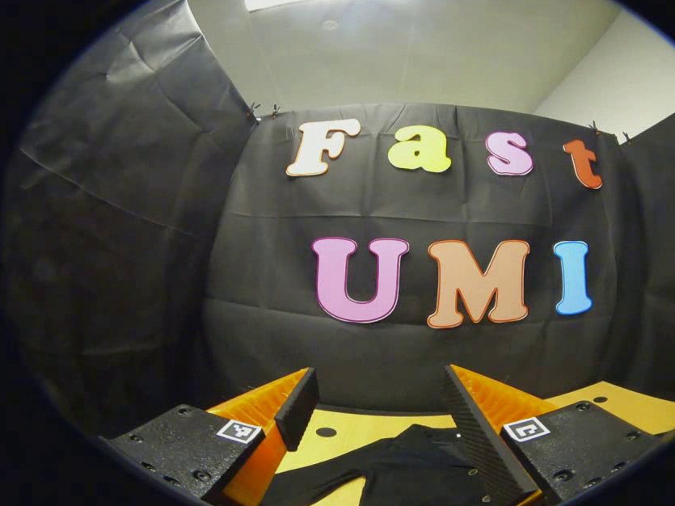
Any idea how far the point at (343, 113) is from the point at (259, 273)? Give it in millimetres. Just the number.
852
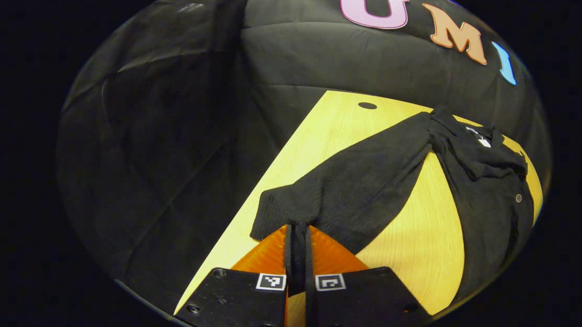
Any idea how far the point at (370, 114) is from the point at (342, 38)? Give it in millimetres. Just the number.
398
